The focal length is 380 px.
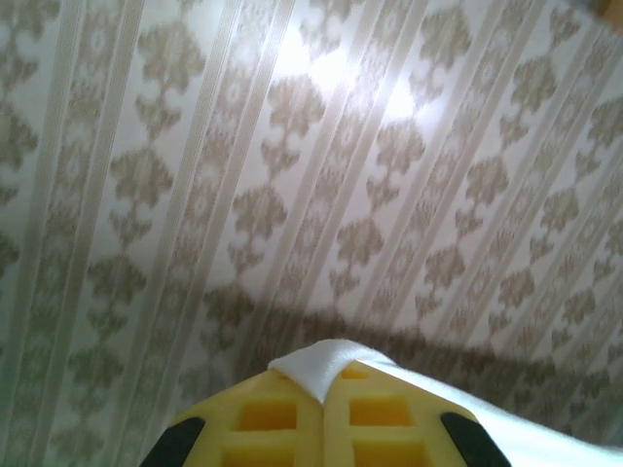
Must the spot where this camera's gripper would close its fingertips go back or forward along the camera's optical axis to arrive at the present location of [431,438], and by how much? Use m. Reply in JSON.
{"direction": "back", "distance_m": 0.036}

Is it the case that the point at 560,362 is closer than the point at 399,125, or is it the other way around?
the point at 399,125

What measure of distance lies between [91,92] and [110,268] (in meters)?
0.201

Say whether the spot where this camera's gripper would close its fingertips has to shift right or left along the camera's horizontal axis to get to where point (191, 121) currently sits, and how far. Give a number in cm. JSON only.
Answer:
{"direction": "left", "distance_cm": 14.0}

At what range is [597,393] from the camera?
0.725 meters

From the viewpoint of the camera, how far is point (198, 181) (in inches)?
17.53

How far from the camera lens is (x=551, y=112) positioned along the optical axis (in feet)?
1.652

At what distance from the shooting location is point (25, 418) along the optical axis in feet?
1.655

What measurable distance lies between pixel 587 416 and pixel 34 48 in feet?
3.444

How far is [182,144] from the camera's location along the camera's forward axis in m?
0.428

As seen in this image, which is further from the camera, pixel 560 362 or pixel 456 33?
pixel 560 362

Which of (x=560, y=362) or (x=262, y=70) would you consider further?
(x=560, y=362)

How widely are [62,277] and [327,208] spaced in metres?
0.333

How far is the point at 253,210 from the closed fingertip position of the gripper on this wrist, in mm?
390

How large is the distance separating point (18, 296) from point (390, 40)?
532 mm

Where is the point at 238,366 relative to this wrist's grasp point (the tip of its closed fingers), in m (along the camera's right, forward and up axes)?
(-0.112, 0.449, -0.156)

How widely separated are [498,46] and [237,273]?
43.3 cm

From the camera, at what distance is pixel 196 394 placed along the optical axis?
54.5 cm

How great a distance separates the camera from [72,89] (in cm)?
38.9

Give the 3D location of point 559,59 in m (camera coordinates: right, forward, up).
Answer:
(0.313, 0.480, 0.223)

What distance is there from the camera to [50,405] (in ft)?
1.657

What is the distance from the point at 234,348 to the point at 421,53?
45.3 cm

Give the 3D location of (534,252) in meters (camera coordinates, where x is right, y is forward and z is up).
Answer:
(0.339, 0.579, -0.028)

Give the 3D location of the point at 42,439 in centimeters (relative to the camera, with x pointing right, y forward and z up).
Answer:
(-37.7, 51.9, -28.4)

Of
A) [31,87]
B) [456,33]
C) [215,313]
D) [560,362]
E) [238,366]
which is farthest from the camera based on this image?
[560,362]

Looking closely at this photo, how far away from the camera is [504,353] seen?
63.9 cm

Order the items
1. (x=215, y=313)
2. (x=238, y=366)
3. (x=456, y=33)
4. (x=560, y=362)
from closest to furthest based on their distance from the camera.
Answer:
(x=456, y=33) → (x=215, y=313) → (x=238, y=366) → (x=560, y=362)
